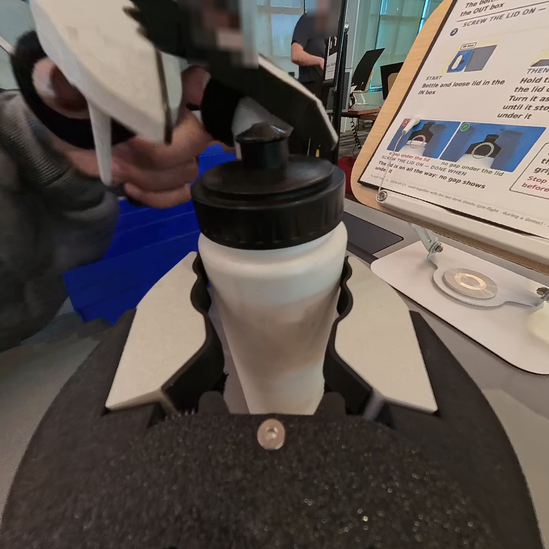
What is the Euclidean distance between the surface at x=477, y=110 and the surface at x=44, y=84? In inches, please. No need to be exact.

13 inches

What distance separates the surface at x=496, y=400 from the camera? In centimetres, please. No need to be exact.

21 centimetres

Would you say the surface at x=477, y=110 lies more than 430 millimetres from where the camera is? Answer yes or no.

no

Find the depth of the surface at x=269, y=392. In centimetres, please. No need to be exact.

14 centimetres

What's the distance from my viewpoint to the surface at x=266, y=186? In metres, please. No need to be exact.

0.08 metres

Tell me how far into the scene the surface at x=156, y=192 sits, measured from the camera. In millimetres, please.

167 millimetres

